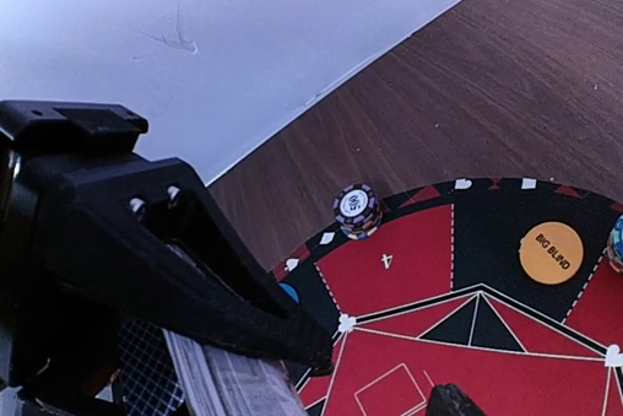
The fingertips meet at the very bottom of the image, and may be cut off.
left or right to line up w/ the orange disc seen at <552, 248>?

Pretty sure it's right.

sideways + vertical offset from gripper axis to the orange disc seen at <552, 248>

The gripper should go 6.6 in right and 2.5 in down.

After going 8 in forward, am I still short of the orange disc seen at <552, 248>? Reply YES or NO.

NO

